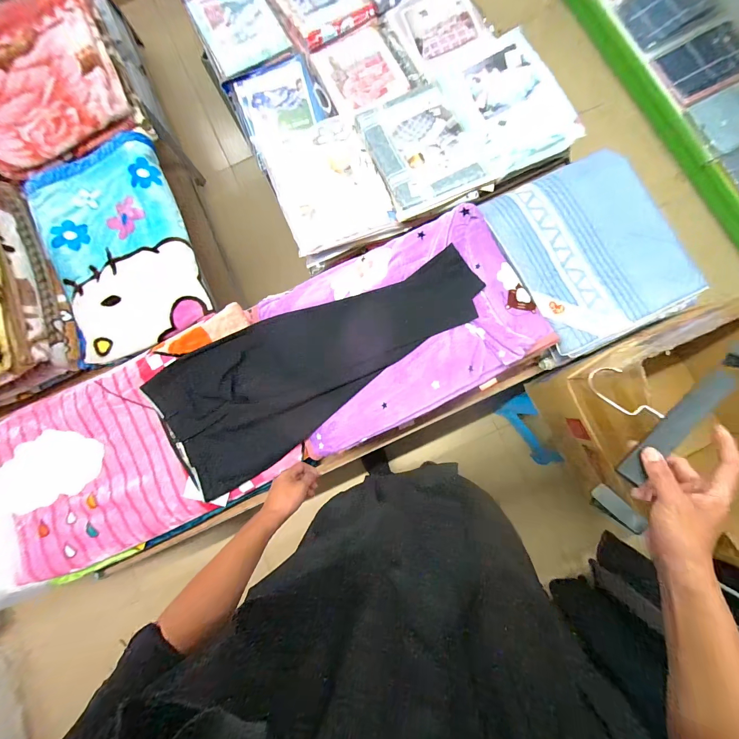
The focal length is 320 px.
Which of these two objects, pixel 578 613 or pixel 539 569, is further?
pixel 539 569

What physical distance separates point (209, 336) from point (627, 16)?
2.444m

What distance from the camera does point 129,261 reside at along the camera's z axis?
107.0 centimetres

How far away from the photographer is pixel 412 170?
973mm

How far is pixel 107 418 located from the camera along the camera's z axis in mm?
984

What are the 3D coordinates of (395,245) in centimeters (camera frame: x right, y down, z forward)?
(7.6, -36.1, 93.5)

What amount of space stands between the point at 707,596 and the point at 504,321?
2.135ft

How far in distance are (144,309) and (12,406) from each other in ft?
2.079

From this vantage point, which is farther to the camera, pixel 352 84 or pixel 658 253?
pixel 352 84

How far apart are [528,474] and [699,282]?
3.190 feet

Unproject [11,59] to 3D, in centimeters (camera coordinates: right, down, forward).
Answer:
(-130.5, -113.0, 117.5)

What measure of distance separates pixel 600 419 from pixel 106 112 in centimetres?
175.0

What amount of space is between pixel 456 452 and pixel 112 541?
1.309 metres

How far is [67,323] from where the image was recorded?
1089 millimetres

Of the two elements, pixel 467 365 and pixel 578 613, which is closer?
pixel 467 365

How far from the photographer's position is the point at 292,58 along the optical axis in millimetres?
1178

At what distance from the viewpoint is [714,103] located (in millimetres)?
1490

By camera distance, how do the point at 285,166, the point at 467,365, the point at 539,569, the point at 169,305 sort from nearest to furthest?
the point at 467,365 < the point at 285,166 < the point at 169,305 < the point at 539,569

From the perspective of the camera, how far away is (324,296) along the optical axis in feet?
3.034

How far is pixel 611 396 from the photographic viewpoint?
2.202 feet

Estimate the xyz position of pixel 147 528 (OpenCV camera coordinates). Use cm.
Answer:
(-66.1, 47.4, 95.9)

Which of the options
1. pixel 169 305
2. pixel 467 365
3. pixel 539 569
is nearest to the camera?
pixel 467 365

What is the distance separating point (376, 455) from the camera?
4.872 ft
